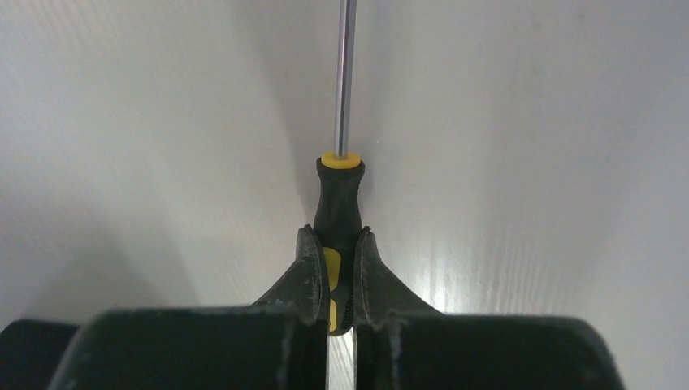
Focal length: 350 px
3D dist pixel (612, 80) to pixel (657, 162) ... 5 cm
pixel (297, 134) z-depth ... 15 cm
pixel (36, 134) distance to camera ... 14 cm
